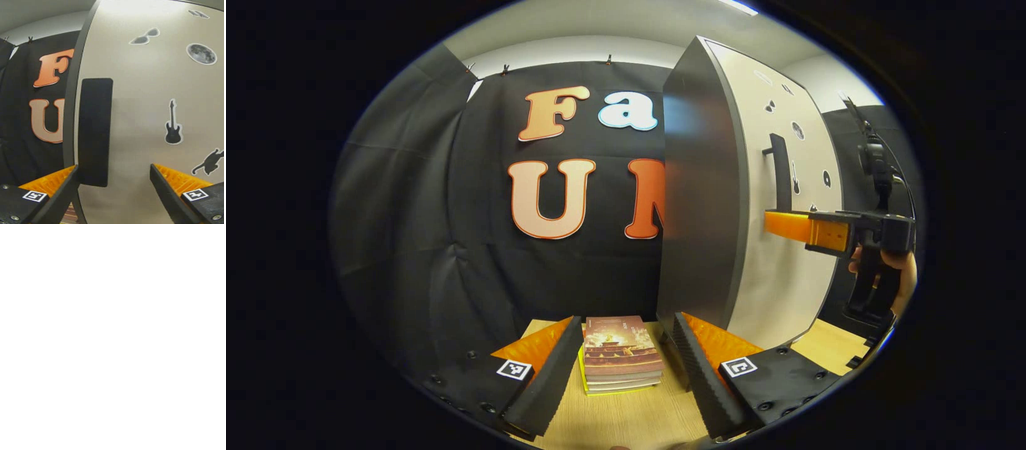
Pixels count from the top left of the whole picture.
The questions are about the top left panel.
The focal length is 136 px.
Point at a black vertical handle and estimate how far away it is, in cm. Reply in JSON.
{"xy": [94, 131], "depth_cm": 14.6}
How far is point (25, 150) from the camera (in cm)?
71.9
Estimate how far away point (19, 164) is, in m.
0.708
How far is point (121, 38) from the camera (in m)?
0.201
